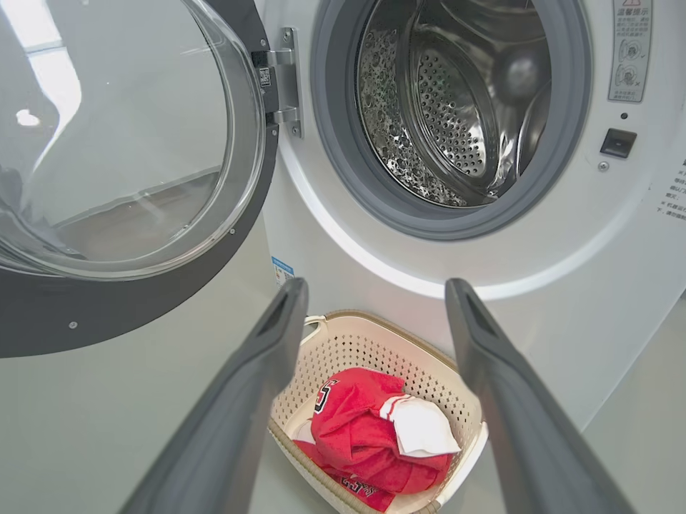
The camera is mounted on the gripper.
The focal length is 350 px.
Query: Looking at this photo, what's the depth of the surface at (400, 86)?
Result: 42.2 cm.
Query: For the surface at (659, 199) and the surface at (363, 193), which is farther from the camera?
Result: The surface at (363, 193).
Query: How far off is the surface at (291, 211) from whoever took this picture?
Result: 59.7 cm.
